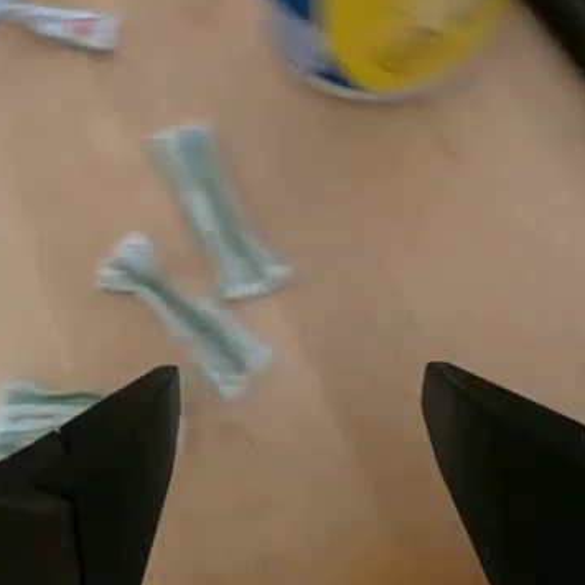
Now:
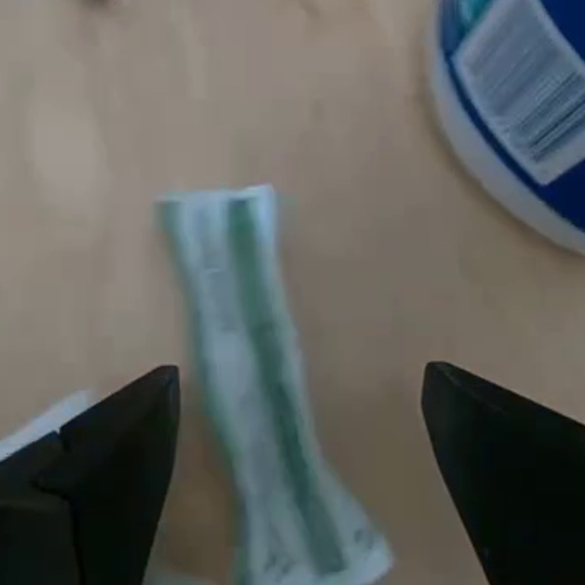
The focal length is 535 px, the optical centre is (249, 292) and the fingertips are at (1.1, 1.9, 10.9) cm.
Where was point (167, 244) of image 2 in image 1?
[153, 163]
